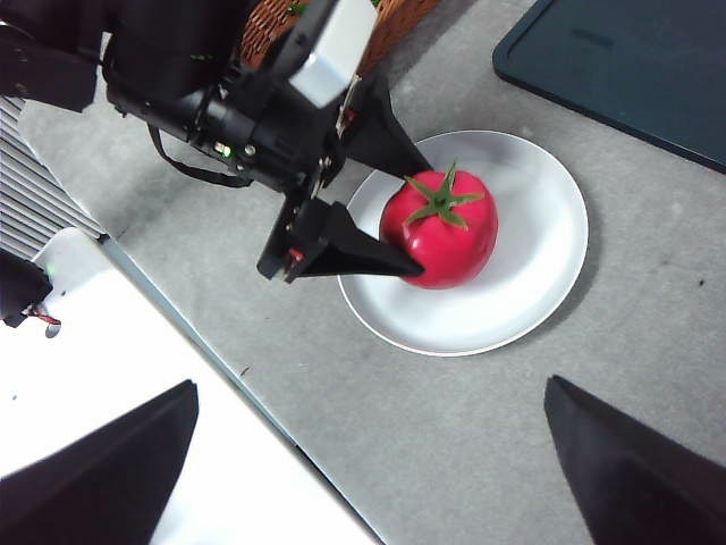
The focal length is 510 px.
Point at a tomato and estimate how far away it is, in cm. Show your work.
Location: (442, 233)
Edges: (414, 176), (470, 279)
Size in the image = √((470 - 414)² + (279 - 176)²) = 117 px
Real size ≈ 7.9 cm
Distance from the camera = focal length × real size / size in the image = 510 × 7.9 / 117 = 34.4 cm
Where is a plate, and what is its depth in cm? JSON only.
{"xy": [533, 285], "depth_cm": 35.7}
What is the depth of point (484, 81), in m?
0.45
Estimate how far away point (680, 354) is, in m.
0.31
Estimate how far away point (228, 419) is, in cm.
39.7
